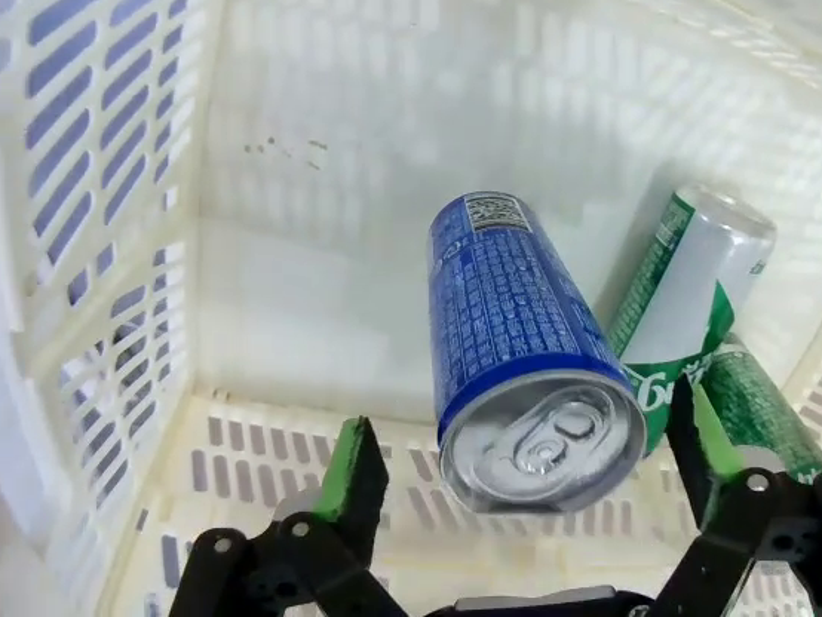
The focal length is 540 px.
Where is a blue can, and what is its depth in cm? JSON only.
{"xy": [521, 349], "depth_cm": 12.3}
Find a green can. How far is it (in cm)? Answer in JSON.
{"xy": [689, 304], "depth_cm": 21.0}
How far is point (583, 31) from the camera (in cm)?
19.7
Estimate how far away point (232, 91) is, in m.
0.195
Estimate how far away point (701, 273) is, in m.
0.204
